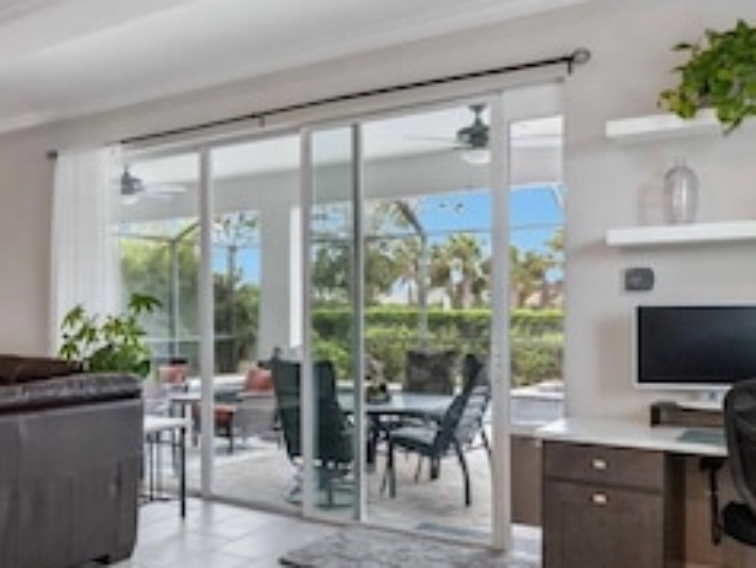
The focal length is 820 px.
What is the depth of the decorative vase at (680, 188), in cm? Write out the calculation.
Edges: (680, 159), (680, 225)
Physical span ≈ 27.3 cm
Span in the image = 225 - 159 = 66 px
Distance from the camera = focal length · physical span / span in the image = 820 · 27.3 / 66 = 339.2 cm
